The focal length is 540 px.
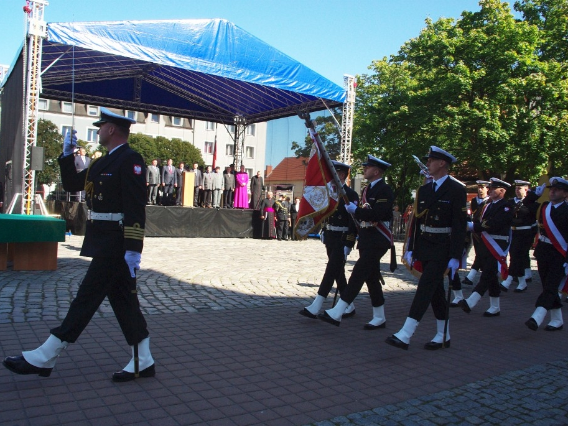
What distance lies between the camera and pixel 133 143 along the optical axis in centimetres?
5098

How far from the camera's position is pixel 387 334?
6.36 meters

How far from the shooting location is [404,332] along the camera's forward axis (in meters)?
5.50

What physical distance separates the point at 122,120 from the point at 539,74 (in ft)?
85.1

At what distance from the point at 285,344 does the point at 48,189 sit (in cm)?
3669

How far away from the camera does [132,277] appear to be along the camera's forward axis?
4.17 meters

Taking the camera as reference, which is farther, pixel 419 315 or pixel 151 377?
pixel 419 315

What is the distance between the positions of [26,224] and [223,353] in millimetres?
5143

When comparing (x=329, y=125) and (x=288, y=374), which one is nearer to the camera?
(x=288, y=374)

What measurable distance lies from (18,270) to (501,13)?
27048 mm

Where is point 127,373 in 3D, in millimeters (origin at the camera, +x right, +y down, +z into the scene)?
(-1238, 1272, 4229)

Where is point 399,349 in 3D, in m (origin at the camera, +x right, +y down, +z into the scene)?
(1.22, 1.45, 5.71)

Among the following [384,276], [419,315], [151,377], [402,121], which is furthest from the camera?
[402,121]

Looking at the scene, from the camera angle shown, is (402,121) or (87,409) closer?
(87,409)

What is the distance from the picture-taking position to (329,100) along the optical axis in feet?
62.8

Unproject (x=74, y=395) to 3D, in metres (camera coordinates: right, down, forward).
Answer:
(-1.53, 1.33, 3.88)

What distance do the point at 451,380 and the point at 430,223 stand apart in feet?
5.56

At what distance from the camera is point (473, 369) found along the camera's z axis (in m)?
5.17

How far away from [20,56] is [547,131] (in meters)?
22.5

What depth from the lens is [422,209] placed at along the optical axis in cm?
589

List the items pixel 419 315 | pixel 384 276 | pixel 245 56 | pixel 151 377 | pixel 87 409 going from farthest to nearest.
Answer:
1. pixel 245 56
2. pixel 384 276
3. pixel 419 315
4. pixel 151 377
5. pixel 87 409

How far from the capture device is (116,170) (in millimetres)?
4142

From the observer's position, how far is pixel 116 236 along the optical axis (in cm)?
417
